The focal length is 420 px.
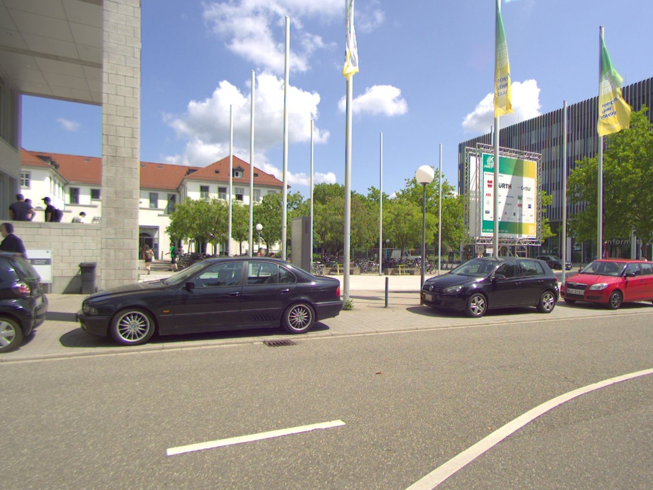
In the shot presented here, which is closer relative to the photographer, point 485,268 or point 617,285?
point 485,268

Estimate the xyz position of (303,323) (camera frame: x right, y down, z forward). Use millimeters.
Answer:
(-433, 1454, 8054)

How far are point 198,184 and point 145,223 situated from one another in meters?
14.5

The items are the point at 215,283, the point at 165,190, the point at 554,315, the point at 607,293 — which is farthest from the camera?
the point at 165,190

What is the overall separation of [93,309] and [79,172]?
71400 millimetres

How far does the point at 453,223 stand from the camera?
174ft

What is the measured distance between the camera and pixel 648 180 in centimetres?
3045

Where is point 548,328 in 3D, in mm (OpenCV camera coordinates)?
(4681, 1679, 8508)

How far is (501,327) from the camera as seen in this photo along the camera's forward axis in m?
8.71

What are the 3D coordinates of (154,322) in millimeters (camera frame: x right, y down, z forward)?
(-2881, 1261, 7175)

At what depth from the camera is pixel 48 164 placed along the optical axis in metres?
54.1

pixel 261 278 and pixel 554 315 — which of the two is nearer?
pixel 261 278

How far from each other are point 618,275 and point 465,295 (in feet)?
20.2

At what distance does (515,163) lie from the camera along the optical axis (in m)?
16.1

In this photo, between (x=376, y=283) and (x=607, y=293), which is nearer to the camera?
(x=607, y=293)

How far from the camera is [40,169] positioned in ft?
178

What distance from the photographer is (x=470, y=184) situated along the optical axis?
628 inches

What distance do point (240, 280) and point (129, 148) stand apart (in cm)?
374

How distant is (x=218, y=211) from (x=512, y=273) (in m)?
21.4

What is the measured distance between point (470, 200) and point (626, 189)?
19104 mm

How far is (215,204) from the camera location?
28380mm

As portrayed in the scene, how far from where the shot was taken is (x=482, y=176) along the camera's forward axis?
50.4 ft

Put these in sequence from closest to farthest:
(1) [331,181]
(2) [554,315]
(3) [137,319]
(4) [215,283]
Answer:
(3) [137,319] → (4) [215,283] → (2) [554,315] → (1) [331,181]
